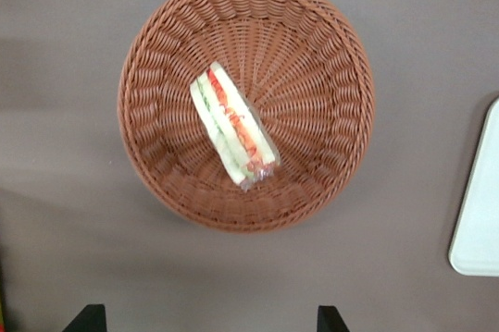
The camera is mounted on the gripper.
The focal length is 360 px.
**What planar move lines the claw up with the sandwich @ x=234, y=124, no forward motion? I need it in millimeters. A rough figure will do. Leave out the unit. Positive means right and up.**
6, 90

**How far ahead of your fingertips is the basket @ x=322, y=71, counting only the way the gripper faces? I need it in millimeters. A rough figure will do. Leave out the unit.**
300

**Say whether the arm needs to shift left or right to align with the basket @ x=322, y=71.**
right

